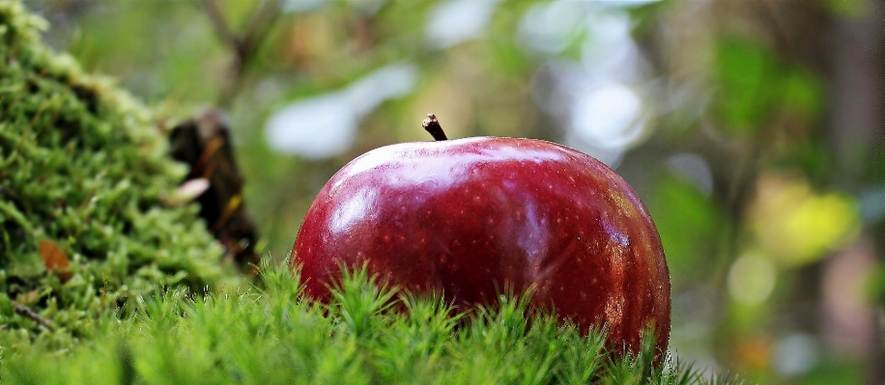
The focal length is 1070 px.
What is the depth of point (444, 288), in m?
0.220
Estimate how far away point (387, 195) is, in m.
0.231
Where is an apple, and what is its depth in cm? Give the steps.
Pixel: (493, 231)
Opposite edges: (313, 202), (664, 260)
Apparent size = sqrt((664 - 313)**2 + (260 - 202)**2) = 356 px
Actual size ~ 7.6 cm
Distance = focal length * actual size / apparent size = 1070 * 7.6 / 356 = 22.8 cm
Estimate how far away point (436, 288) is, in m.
0.220
